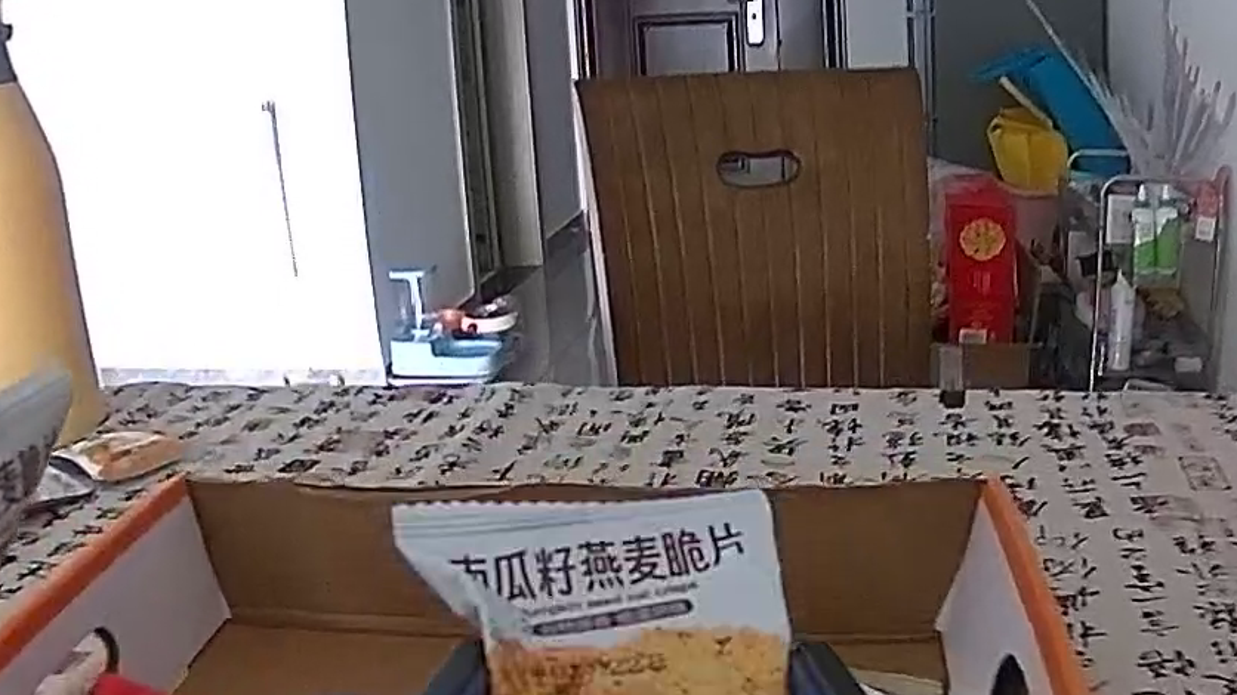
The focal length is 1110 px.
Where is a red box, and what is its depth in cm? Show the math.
Position in the image: (981, 225)
Edges: (977, 181), (985, 342)
Apparent span = sqrt((985 - 977)^2 + (342 - 181)^2) = 161 px
Actual span: about 29.2 cm
Distance from the camera = focal length * actual span / apparent span = 1110 * 29.2 / 161 = 201.3 cm
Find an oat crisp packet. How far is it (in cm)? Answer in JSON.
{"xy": [653, 658], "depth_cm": 13.2}
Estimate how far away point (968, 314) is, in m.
1.906
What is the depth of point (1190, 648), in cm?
39.4
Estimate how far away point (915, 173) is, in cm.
120.8
